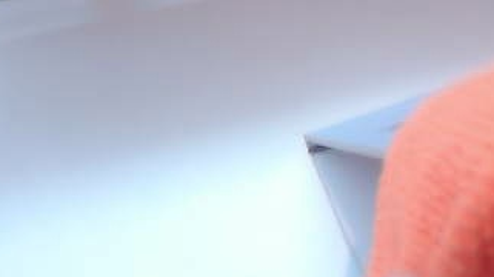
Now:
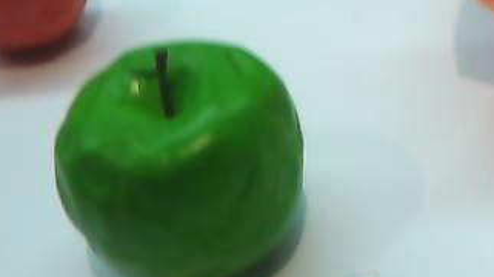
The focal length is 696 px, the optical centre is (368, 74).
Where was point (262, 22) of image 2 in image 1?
out of view
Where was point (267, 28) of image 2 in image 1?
out of view
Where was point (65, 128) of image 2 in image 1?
out of view
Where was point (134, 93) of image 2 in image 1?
out of view
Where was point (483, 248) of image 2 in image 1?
out of view
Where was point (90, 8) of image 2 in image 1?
out of view
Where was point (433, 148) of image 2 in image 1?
out of view
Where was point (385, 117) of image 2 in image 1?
out of view
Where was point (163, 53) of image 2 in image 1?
out of view
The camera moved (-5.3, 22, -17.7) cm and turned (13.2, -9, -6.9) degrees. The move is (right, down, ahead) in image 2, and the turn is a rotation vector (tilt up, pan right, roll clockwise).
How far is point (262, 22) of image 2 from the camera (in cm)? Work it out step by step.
Same point in image 1: out of view, so can't triangulate
Estimated depth ≈ 37.9 cm
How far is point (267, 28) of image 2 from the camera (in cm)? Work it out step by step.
Same point in image 1: out of view, so can't triangulate
Estimated depth ≈ 37.4 cm
